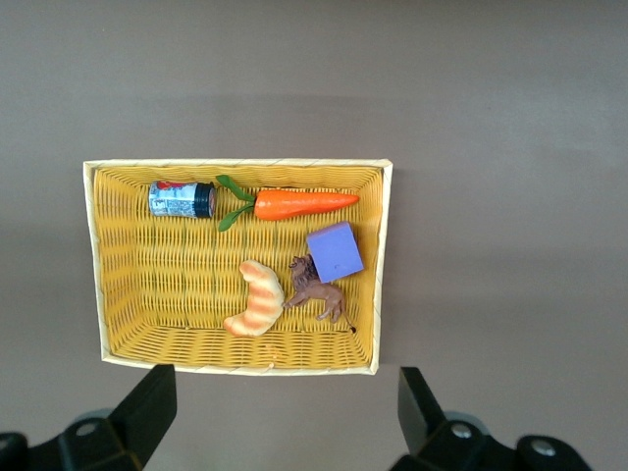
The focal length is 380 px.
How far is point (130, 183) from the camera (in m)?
0.529
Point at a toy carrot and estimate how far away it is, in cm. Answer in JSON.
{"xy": [273, 205], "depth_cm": 51.3}
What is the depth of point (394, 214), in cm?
55.0
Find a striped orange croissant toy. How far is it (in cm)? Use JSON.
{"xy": [265, 303], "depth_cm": 53.3}
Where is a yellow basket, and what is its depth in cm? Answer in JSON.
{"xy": [167, 274], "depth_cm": 56.6}
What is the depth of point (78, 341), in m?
0.589
